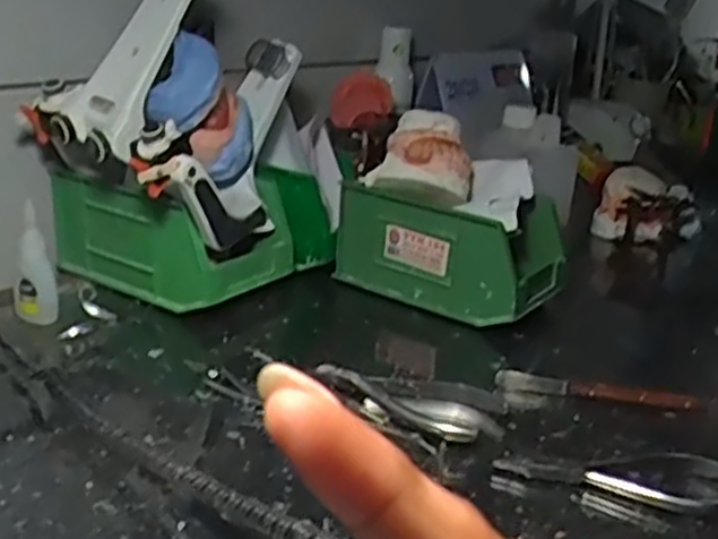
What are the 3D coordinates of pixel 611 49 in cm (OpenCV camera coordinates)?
(43.4, -37.9, 141.1)

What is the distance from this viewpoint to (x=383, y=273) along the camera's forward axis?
0.670 metres

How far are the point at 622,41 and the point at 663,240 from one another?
26.84 inches

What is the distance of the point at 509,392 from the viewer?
0.535m

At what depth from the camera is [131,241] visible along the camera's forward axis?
0.622 metres

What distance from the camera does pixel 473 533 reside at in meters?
0.134

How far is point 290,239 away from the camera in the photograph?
66.1 centimetres

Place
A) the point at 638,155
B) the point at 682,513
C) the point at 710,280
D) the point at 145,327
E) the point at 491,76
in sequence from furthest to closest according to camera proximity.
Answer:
the point at 638,155 → the point at 491,76 → the point at 710,280 → the point at 145,327 → the point at 682,513

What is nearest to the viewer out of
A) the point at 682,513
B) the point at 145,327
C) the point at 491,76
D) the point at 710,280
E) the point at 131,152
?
the point at 682,513

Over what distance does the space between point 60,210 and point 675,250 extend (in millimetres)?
593

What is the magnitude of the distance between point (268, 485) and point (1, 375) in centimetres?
20.2

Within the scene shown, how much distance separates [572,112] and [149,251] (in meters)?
0.914

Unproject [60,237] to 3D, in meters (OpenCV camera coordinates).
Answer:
(-0.241, -0.026, 0.669)

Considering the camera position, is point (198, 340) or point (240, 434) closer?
point (240, 434)

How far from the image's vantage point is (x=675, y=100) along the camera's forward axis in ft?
4.753

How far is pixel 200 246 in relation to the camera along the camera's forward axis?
57.8 centimetres

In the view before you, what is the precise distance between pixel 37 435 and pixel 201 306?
171 millimetres

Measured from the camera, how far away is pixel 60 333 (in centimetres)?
57.3

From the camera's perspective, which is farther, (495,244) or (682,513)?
(495,244)

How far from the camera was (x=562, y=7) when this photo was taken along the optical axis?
4.546ft

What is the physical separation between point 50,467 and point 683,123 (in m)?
1.323

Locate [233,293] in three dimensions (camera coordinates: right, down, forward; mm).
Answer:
(-93, 18, 611)

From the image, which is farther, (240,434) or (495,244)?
(495,244)
